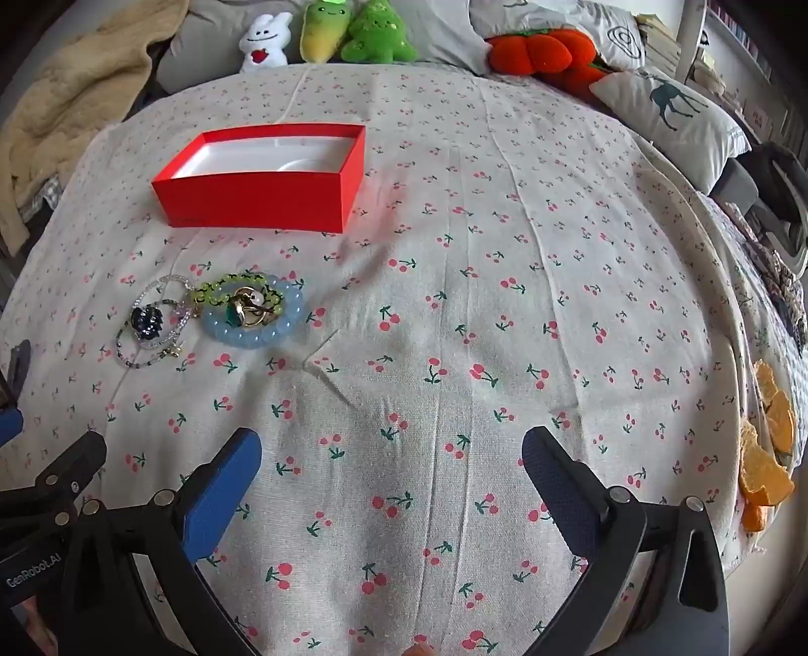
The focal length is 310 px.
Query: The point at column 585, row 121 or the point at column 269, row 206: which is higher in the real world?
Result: the point at column 585, row 121
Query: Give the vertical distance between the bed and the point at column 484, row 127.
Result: 2.9 cm
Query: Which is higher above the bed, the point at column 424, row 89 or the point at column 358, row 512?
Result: the point at column 424, row 89
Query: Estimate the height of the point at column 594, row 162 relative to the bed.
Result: 3.1 cm
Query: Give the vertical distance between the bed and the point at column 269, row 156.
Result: 4.4 cm
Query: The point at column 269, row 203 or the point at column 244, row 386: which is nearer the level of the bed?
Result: the point at column 244, row 386
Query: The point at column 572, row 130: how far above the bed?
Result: 5.5 cm
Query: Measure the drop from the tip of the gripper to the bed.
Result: 2.5 cm
